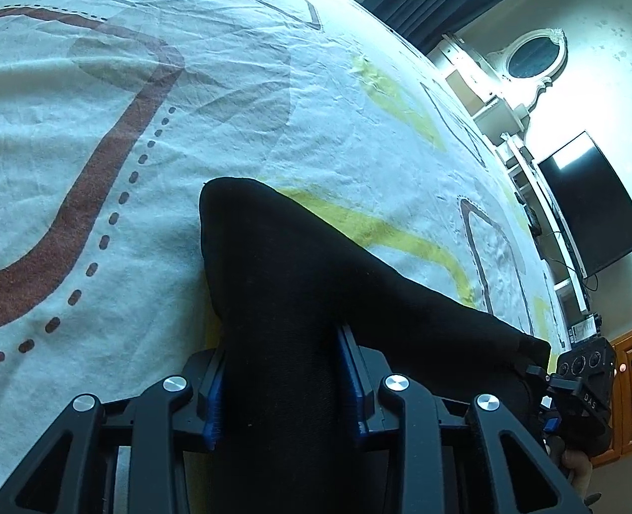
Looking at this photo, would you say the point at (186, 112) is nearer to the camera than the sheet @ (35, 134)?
no

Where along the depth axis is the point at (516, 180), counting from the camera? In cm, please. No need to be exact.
174 centimetres.

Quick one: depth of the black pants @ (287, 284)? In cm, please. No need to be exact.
11 centimetres from the camera.

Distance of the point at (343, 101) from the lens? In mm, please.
It's about 289 millimetres away.

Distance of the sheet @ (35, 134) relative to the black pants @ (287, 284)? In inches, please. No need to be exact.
It comes to 5 inches.

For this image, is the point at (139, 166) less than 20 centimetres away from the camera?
yes

